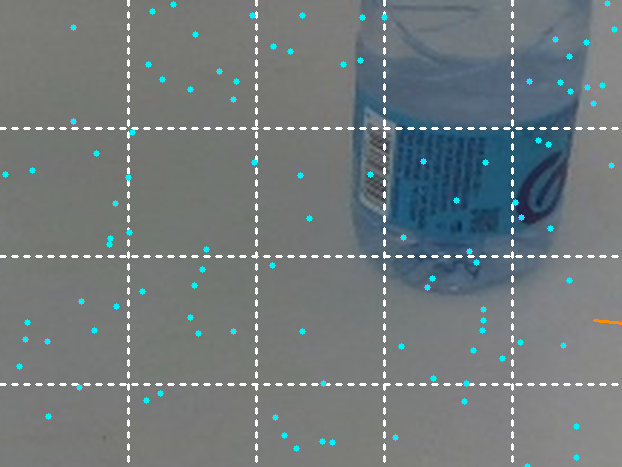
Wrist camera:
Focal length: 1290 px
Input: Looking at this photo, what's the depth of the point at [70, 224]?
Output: 0.445 metres
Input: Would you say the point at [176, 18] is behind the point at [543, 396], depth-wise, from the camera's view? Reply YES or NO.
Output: YES
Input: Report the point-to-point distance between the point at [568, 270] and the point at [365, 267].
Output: 0.064 metres
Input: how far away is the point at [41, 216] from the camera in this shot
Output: 0.448 metres
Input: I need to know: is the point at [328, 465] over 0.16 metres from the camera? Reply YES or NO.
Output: YES
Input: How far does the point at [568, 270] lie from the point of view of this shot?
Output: 0.431 metres
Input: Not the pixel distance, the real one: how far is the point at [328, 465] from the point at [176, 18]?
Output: 0.294 metres
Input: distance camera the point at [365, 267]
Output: 0.428 metres
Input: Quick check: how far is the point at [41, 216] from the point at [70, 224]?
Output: 0.012 metres
